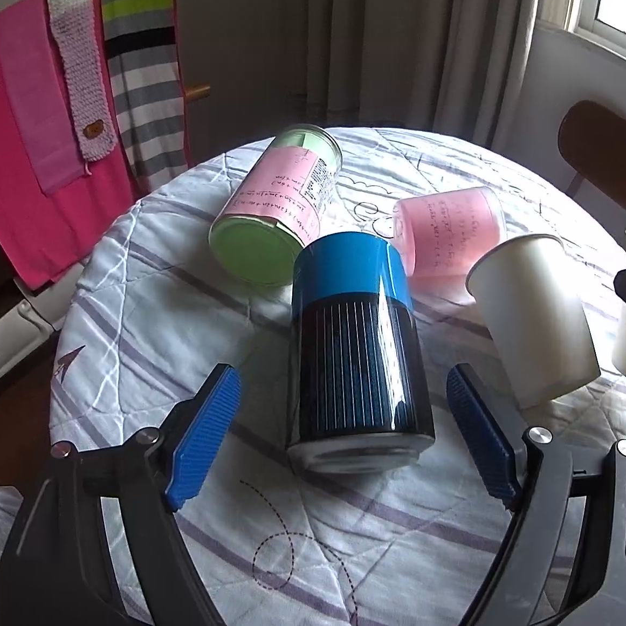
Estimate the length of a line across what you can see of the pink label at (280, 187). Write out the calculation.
Physical span: about 5.5 cm
Edges: (247, 175), (324, 204)
Span in pixels = sqrt((324 - 247)^2 + (204 - 175)^2) = 82 px
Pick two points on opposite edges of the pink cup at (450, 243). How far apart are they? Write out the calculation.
Physical span: about 5.7 cm
Edges: (442, 192), (455, 275)
Span in pixels = sqrt((455 - 442)^2 + (275 - 192)^2) = 84 px
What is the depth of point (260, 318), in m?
0.21
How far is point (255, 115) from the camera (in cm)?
121.9
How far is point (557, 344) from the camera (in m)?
0.14
